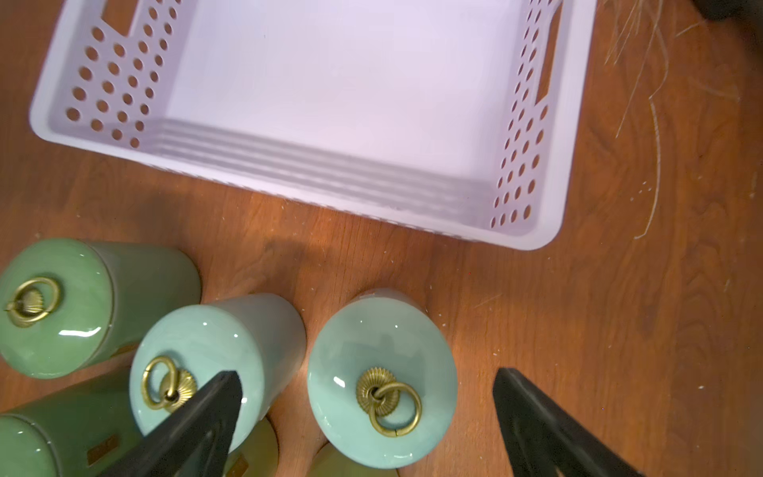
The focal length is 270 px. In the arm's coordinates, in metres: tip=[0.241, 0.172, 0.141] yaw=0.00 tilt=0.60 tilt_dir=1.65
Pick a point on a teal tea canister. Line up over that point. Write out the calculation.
Teal tea canister: at (67, 434)
Where the gripper would land: (374, 353)
Offset right in the picture ≈ -0.189 m
Offset up in the picture ≈ -0.056 m
Picture right, in the arm's axes = (cos(yaw), sin(yaw)) = (cos(0.00), sin(0.00)) = (1.000, 0.000)
Picture up, in the arm's axes = (-sin(yaw), cos(yaw)) = (0.000, 1.000)
Move = offset right × picture right + offset up × picture up = -0.189 × (1.000, 0.000) + (-0.056) × (0.000, 1.000) = (-0.189, -0.056) m
Goal = tip + move = (0.241, 0.172) + (-0.189, -0.056) = (0.052, 0.116) m
Length of the move = √((-0.189)² + (-0.056)²) = 0.197 m
Already lined up (within 0.02 m)? 0.197 ≥ 0.02, so no
